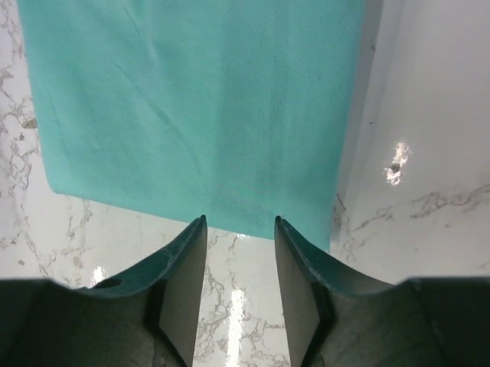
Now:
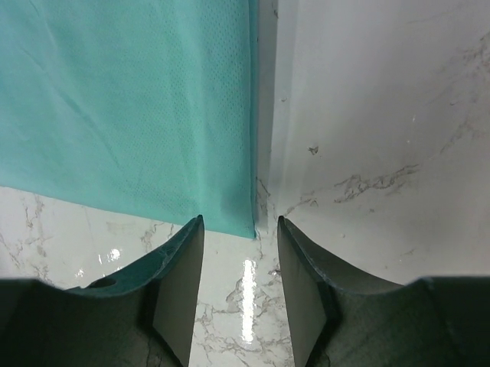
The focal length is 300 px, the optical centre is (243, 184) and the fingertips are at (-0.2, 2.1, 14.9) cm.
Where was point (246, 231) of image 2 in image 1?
[324, 242]
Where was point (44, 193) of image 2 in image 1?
[109, 202]
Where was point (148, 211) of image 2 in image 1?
[222, 221]
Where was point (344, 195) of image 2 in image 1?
[421, 211]
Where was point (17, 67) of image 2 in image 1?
[105, 80]
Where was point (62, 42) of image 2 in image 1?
[165, 59]
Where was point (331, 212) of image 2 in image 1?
[406, 227]
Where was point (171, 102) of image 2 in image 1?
[267, 117]
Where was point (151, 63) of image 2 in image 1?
[254, 83]
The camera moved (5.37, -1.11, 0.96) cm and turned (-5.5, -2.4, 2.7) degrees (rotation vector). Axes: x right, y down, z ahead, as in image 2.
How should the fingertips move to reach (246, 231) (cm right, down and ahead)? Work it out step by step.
Match in image 1: (324, 242)
Lens distortion: small
Without the rotation = (324, 242) rotated by (5.5, 2.4, -2.7) degrees = (338, 209)
Disparity in x = 338 - 246 = 92 px
Pixels from centre = 338 - 243 = 95 px
Depth = (focal length * move right - pixels from centre * move ahead) / disparity = (300 * 5.37 - 95 * 0.96) / 92 = (1611 - 91.2) / 92 = 1519.8 / 92 = 16.5 cm
Right of the camera = (x - centre x) * depth / focal length = (246 - 243) * 16.5 / 300 = 0.2 cm
Down from the camera = (y - centre y) * depth / focal length = (231 - 184) * 16.5 / 300 = 2.6 cm
Offset = (right, down, depth) - fingertips = (0.2, 2.6, 16.5) - (-0.2, 2.1, 14.9) = (0.4, 0.5, 1.6) cm
Between the fingers? maybe
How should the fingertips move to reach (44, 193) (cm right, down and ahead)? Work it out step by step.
Match in image 1: (109, 202)
Lens distortion: small
Without the rotation = (109, 202) rotated by (5.5, 2.4, -2.7) degrees = (124, 179)
Disparity in x = 124 - 44 = 80 px
Pixels from centre = 124 - 243 = -119 px
Depth = (focal length * move right - pixels from centre * move ahead) / disparity = (300 * 5.37 - (-119) * 0.96) / 80 = (1611 - (-114.24)) / 80 = 1725.24 / 80 = 21.6 cm
Right of the camera = (x - centre x) * depth / focal length = (44 - 243) * 21.6 / 300 = -14.3 cm
Down from the camera = (y - centre y) * depth / focal length = (193 - 184) * 21.6 / 300 = 0.6 cm
Offset = (right, down, depth) - fingertips = (-14.3, 0.6, 21.6) - (-0.2, 2.1, 14.9) = (-14.1, -1.5, 6.7) cm
Between the fingers? no
